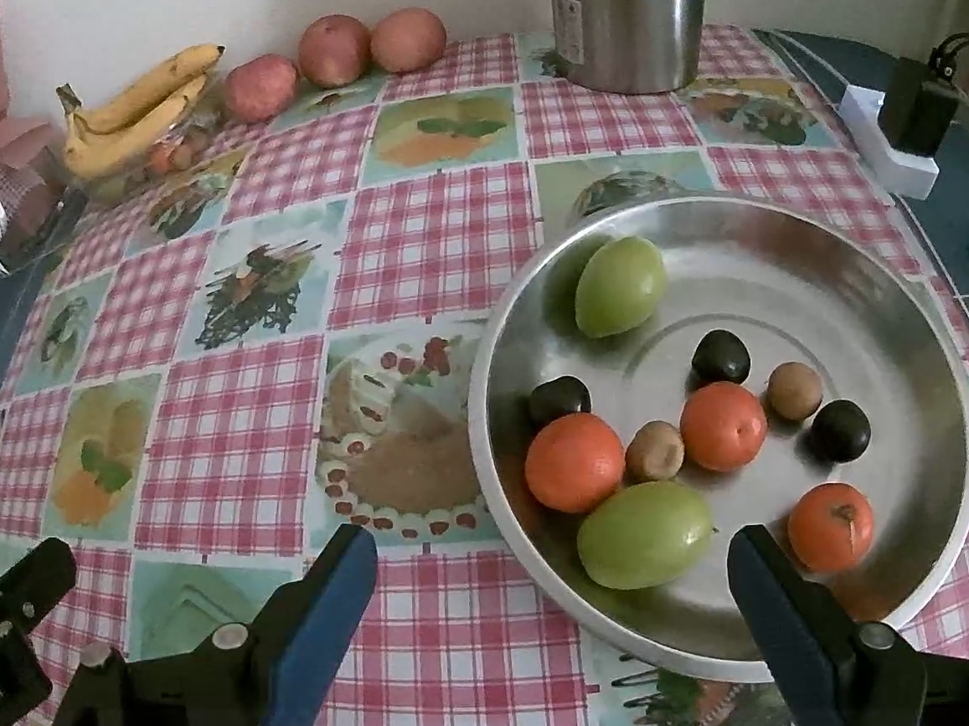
> gripper aperture needed for the orange at (574, 461)?
About 3.9 cm
> What's the range from the camera to the steel plate at (869, 300)?
About 23.4 cm
> Report the point-to-point distance between the orange at (574, 461) and the steel plate at (869, 300).
About 18.5 cm
> How far is the orange at (574, 461) from where the picture was taken?
About 18.9 cm
